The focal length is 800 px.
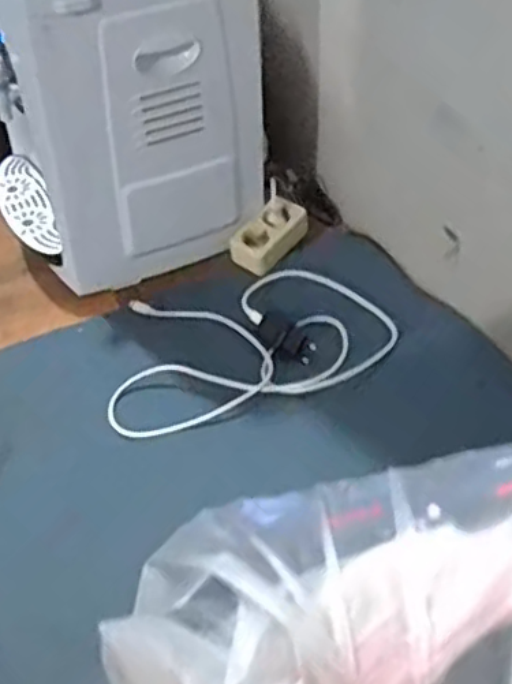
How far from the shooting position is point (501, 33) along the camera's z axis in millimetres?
805

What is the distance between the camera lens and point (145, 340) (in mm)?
973

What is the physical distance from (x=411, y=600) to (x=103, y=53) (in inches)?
26.48

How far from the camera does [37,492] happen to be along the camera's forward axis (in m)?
0.862

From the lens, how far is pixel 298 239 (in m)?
1.082

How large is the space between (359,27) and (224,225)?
304mm

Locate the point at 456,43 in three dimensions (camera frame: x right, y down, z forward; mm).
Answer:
(215, -320, 851)

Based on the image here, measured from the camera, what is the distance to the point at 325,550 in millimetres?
369

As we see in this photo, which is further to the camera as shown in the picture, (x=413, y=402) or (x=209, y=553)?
(x=413, y=402)

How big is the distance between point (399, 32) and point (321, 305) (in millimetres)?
328

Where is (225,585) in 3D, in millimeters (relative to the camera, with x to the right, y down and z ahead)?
(-13, 101, 349)

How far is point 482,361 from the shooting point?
2.963 ft

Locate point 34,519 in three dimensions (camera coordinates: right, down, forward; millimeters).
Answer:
(-231, 184, 848)

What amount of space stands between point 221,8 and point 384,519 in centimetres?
66.4

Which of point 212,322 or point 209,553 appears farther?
point 212,322

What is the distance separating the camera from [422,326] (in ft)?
3.106

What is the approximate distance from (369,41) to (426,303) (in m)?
0.324

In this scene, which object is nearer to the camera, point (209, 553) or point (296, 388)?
point (209, 553)

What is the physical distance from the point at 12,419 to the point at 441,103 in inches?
23.74

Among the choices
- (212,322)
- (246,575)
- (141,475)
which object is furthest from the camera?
(212,322)

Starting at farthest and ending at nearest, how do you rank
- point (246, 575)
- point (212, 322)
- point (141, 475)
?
1. point (212, 322)
2. point (141, 475)
3. point (246, 575)

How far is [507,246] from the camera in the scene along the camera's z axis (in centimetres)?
86.9

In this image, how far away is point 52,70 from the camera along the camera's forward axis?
845 millimetres
